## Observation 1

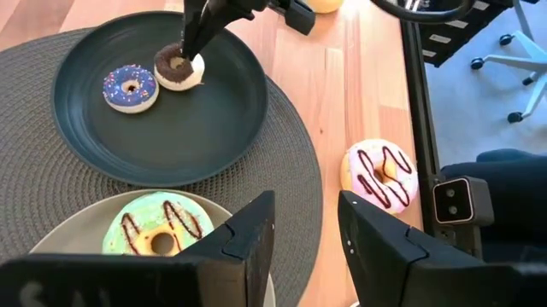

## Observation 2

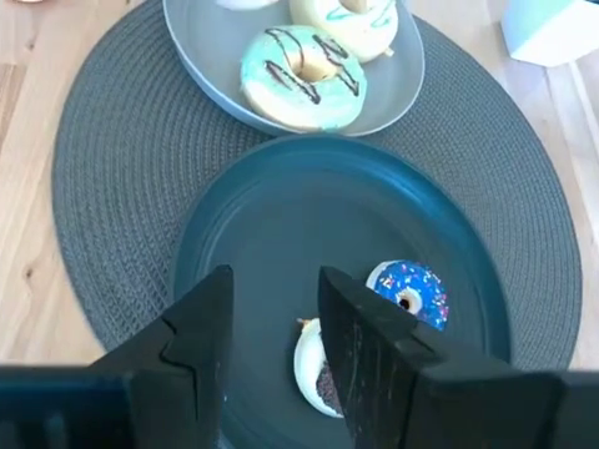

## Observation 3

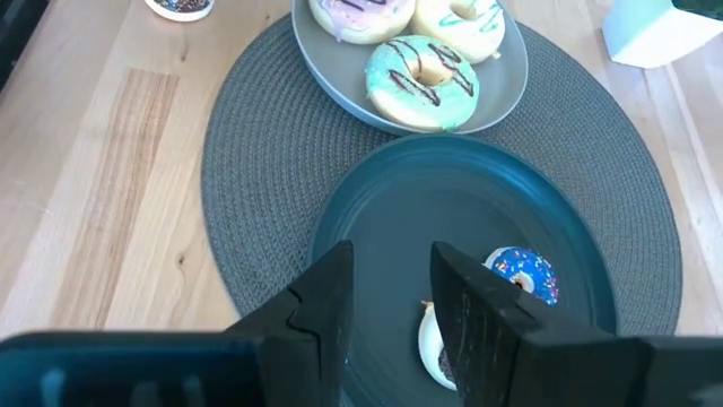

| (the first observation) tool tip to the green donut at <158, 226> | 0.148 m. |
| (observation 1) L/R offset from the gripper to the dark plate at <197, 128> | 0.092 m left. |
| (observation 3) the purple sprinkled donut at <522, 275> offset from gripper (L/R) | 0.090 m right. |
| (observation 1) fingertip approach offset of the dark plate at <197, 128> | 0.180 m. |
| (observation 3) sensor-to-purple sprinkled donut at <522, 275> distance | 0.227 m. |
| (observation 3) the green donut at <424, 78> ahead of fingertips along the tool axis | 0.182 m. |
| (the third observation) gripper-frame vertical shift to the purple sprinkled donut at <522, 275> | 0.065 m down. |
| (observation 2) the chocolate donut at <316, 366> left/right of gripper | Right. |
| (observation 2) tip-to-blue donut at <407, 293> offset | 0.082 m right, 0.060 m down, 0.103 m forward. |
